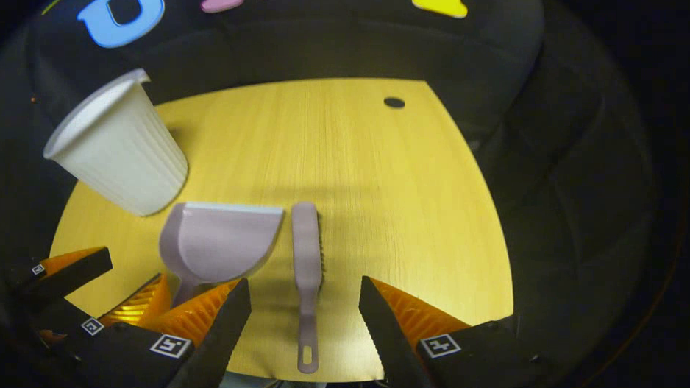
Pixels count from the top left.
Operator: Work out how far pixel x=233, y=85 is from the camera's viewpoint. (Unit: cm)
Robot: 55.3 cm
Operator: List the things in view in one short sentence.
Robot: There is a white bin, a dustpan, a brush, a wooden table, black and orange gripper parts, and some colourful shapes on a dark surface.
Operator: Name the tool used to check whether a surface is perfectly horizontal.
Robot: A spirit level
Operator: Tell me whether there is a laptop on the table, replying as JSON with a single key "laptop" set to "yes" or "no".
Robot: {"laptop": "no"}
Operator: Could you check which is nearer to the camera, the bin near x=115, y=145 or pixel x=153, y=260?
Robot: the bin near x=115, y=145
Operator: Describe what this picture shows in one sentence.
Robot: A wide-angle view looks down on a wooden tabletop holding a white ribbed bin, a dustpan and a brush, with black and orange gripper parts at the bottom edge.
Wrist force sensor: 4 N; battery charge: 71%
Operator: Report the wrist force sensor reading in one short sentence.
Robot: The wrist force sensor reads 4 N.
